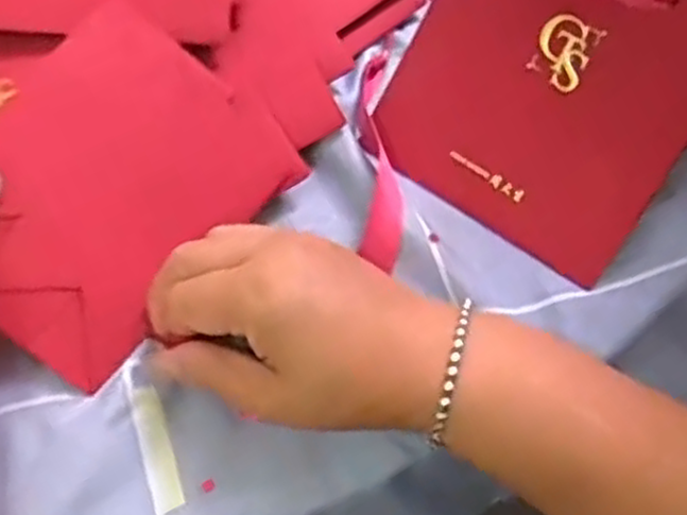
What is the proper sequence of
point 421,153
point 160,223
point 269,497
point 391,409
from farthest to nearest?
point 421,153, point 160,223, point 269,497, point 391,409

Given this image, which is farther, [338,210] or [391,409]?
[338,210]

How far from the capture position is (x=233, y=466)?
33.5cm

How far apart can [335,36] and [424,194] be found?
95mm

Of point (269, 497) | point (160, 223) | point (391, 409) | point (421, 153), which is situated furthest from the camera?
point (421, 153)

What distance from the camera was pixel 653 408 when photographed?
0.31 metres

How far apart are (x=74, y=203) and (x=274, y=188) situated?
0.09m

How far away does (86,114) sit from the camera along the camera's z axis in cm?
37.3

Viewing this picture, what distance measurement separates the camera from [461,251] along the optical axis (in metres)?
0.38

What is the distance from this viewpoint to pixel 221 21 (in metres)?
0.39

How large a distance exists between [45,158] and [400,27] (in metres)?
0.20

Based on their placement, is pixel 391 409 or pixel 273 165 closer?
pixel 391 409

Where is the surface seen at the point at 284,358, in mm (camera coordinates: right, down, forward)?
(-22, 39, 306)

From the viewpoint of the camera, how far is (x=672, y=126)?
0.35 m

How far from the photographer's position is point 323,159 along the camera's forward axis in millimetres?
404

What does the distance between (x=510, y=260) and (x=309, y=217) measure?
0.10 m

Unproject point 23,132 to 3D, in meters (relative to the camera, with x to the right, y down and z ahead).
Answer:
(-0.139, -0.054, 0.367)

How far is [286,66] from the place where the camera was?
0.40 m

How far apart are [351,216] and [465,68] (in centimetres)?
9.0

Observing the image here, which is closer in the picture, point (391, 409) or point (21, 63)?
point (391, 409)

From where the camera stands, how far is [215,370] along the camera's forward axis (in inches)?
12.75

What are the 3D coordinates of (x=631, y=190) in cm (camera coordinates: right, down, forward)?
(13.4, -3.1, 36.5)
